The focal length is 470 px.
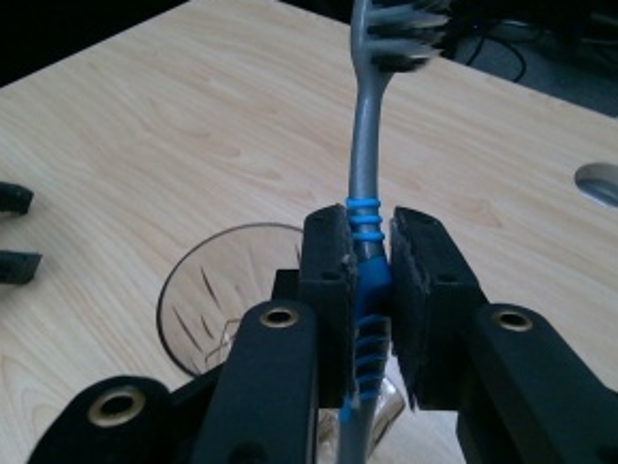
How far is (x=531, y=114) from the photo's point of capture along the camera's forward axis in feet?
1.336

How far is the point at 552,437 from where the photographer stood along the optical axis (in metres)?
0.049

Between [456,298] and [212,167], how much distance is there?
34.4 centimetres

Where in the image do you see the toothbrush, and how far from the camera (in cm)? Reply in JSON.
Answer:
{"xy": [366, 264], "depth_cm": 9.7}

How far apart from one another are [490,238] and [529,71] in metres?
1.594

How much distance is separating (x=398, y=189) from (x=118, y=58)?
37.0cm

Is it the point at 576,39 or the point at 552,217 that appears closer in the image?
the point at 552,217

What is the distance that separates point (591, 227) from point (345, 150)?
0.197 metres

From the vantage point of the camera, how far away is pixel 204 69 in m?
0.502

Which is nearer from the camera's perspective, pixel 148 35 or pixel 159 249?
pixel 159 249

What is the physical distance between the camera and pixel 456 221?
334mm

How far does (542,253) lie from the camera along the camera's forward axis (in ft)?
1.013

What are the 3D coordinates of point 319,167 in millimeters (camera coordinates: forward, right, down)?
(384, 9, -53)

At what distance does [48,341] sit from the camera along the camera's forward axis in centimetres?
30.0

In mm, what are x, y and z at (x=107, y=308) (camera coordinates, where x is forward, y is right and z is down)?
(312, -132, 51)

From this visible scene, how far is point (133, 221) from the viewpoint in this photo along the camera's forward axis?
363 mm

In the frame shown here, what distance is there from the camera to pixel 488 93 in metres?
0.433

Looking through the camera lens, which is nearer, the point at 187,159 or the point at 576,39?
the point at 187,159
